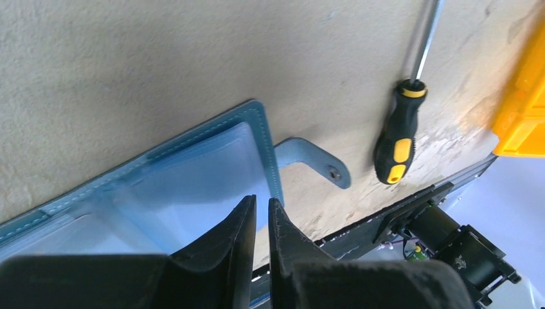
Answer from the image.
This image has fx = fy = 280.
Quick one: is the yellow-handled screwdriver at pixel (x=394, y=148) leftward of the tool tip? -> no
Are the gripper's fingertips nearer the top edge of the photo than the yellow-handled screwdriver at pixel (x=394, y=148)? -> no
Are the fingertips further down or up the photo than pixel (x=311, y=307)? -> up
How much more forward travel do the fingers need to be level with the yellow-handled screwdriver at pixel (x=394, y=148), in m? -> 0.071 m
